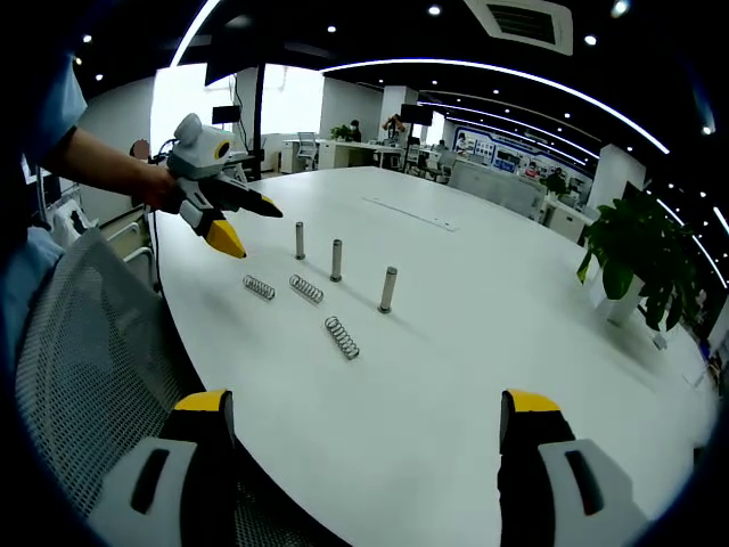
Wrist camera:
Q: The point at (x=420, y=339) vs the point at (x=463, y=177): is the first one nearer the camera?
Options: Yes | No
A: Yes
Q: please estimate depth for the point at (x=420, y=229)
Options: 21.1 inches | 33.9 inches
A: 21.1 inches
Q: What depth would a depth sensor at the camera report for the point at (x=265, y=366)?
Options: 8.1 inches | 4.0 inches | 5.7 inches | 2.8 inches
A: 8.1 inches
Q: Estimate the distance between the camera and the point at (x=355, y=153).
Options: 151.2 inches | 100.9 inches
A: 151.2 inches
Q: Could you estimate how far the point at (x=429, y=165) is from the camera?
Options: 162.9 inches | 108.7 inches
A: 162.9 inches
